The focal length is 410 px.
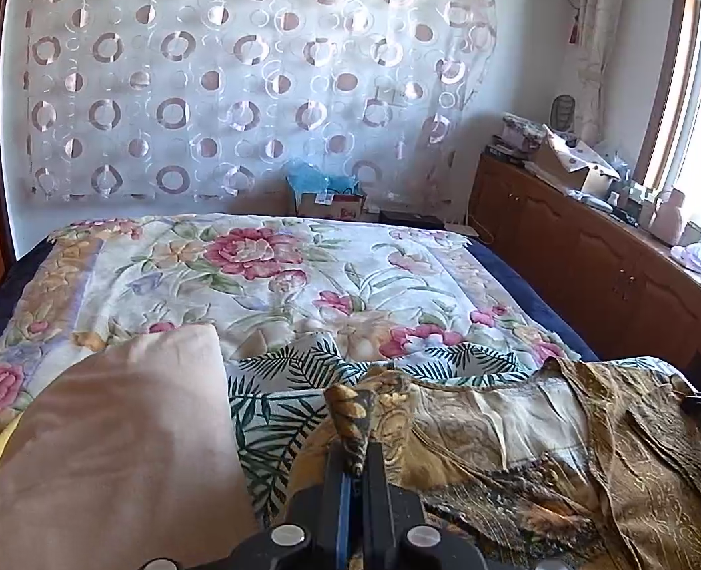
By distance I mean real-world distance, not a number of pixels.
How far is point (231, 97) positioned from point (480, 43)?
3.741 feet

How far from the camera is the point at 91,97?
1350 mm

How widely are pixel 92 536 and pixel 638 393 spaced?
0.459m

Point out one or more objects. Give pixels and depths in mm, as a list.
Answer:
- pink pillow [99, 494]: 146 mm
- golden-brown patterned garment [666, 507]: 211 mm
- floral quilt [267, 279]: 917 mm

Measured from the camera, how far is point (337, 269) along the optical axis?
102.6 centimetres

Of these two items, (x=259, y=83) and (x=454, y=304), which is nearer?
(x=454, y=304)

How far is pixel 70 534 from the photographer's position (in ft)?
0.411

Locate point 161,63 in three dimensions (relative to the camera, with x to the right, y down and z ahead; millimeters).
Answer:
(-752, -936, 1382)

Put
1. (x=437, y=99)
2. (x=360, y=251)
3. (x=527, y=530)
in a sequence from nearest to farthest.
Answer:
(x=527, y=530), (x=360, y=251), (x=437, y=99)

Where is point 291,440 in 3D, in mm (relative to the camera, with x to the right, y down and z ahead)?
(-37, 94, 240)

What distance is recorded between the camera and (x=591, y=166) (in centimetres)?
142.0

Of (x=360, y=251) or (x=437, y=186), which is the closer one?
(x=360, y=251)

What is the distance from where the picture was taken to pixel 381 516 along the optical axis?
0.263 feet

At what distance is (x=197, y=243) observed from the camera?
1.031 meters

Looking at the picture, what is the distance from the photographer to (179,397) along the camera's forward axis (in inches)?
7.67

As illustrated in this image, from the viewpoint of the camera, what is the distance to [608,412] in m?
0.295

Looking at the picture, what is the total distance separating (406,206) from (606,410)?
1.740m

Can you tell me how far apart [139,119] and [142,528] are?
1.737m
